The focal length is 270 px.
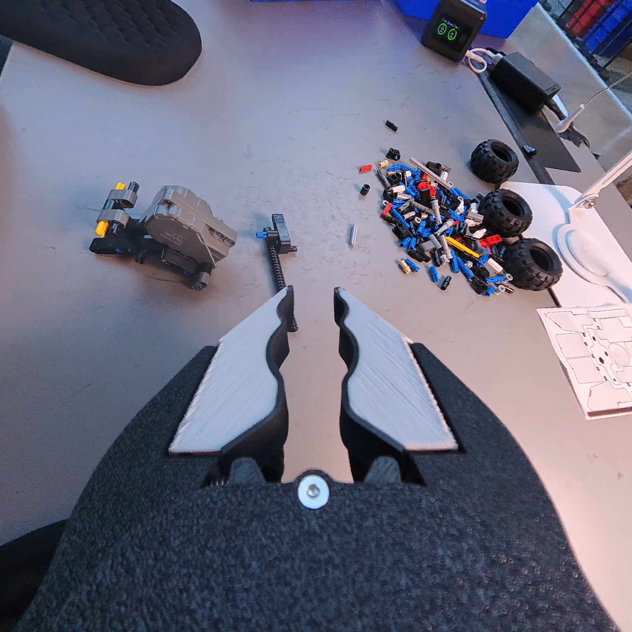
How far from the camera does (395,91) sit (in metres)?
0.368

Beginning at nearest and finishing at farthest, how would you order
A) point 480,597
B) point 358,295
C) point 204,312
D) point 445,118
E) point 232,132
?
1. point 480,597
2. point 204,312
3. point 358,295
4. point 232,132
5. point 445,118

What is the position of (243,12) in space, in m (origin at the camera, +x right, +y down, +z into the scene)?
(-0.091, -0.381, 0.344)

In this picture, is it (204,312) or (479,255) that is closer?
(204,312)

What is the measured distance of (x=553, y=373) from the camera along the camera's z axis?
0.246 metres

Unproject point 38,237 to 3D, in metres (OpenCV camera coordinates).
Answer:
(-0.180, -0.051, 0.177)

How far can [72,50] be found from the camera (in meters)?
0.233

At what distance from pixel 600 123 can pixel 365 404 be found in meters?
3.889

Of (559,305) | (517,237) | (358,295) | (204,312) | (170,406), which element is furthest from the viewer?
(517,237)

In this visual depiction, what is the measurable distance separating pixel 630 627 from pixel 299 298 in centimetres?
31.3

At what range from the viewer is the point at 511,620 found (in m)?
0.037

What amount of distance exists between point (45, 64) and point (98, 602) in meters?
0.375

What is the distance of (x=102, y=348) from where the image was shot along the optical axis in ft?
0.531

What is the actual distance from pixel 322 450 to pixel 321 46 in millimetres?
481

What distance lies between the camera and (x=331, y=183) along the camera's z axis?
0.877 ft

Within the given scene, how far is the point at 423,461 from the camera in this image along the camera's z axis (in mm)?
60

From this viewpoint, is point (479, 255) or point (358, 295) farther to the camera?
point (479, 255)

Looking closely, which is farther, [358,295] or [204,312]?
[358,295]

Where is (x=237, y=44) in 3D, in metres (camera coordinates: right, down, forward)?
(-0.090, -0.312, 0.315)

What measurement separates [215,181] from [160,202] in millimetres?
97

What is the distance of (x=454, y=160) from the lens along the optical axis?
0.340m

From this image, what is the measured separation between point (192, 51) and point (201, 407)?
363 mm

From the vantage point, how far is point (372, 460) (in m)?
0.071
